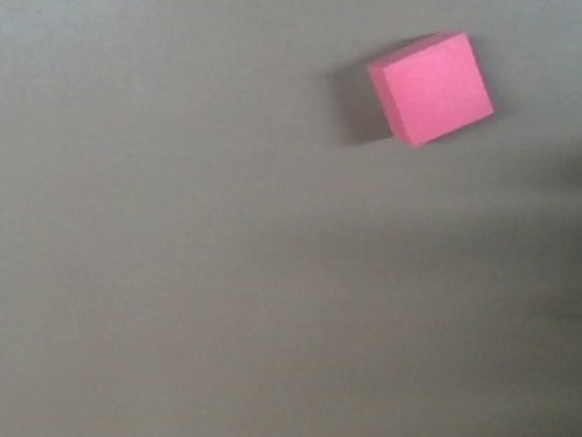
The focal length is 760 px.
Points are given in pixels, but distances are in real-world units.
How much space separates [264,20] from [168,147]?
0.394ft

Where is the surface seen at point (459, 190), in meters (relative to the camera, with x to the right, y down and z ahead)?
(0.128, -0.022, 0.604)

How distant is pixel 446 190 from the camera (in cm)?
60.3

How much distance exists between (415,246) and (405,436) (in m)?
0.16

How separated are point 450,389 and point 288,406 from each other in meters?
0.13

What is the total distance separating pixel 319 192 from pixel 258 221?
0.05 metres

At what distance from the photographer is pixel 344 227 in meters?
0.60

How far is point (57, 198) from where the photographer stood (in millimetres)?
583

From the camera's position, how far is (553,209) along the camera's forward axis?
612 mm

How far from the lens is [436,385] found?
0.64 metres

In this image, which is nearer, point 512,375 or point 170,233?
point 170,233

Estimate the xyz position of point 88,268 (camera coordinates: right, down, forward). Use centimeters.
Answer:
(-16.3, 4.0, 59.8)

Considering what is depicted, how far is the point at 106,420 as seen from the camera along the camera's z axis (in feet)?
2.07

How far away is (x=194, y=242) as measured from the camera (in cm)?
59.9

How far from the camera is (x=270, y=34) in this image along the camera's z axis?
56.5cm

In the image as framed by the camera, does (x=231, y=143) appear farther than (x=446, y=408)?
No

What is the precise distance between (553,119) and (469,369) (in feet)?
0.69

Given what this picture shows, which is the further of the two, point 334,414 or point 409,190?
point 334,414

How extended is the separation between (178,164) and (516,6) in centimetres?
27.6

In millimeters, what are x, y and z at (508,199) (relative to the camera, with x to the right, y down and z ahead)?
(166, -15, 608)

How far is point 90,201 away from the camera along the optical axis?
1.920ft
